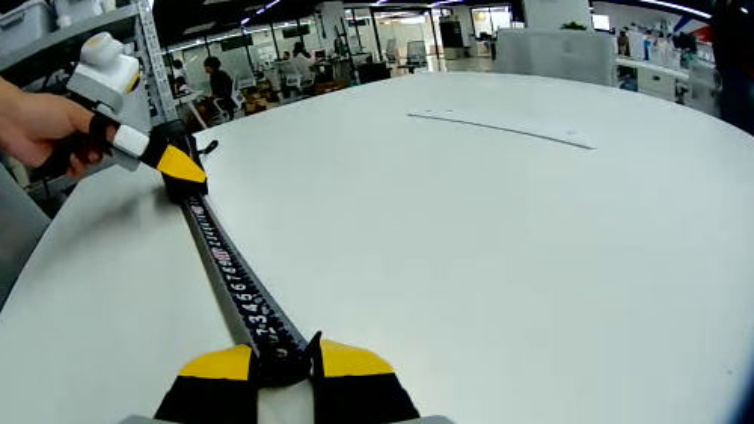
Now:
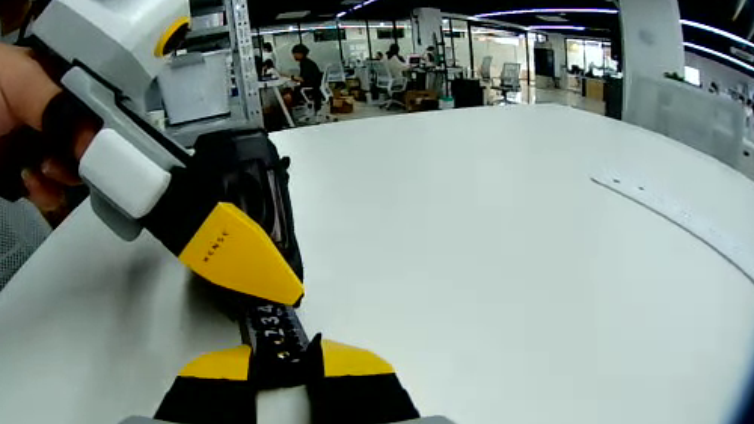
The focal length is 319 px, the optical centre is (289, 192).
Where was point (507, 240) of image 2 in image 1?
[319, 153]
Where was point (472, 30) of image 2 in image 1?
[376, 16]
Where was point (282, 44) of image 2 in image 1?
[191, 58]
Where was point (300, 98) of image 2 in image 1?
[214, 109]
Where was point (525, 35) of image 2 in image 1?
[429, 12]
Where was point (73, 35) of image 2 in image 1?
[93, 87]
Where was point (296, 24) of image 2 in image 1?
[203, 37]
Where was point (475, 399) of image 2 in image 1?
[280, 200]
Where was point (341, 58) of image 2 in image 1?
[250, 63]
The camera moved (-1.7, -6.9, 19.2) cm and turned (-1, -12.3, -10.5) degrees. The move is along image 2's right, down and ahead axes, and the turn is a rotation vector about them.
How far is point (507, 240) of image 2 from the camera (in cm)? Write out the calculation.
Same point in image 1: (319, 153)
Lens distortion: too large to triangulate
Estimated depth: about 16.9 cm
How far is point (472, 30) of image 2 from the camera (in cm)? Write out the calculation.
Same point in image 1: (376, 16)
Lens distortion: too large to triangulate
Estimated depth: about 471.4 cm
